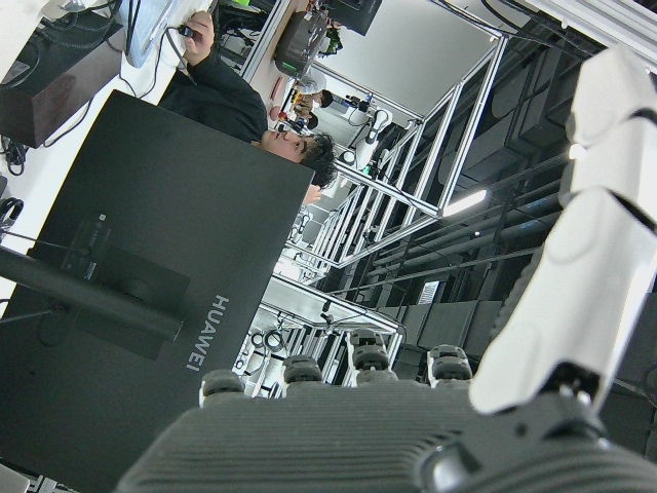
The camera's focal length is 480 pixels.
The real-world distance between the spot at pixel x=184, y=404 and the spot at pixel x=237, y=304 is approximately 15.1 cm.
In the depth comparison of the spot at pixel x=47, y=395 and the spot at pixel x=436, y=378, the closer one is the spot at pixel x=436, y=378.
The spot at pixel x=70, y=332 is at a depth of 64.8 cm.
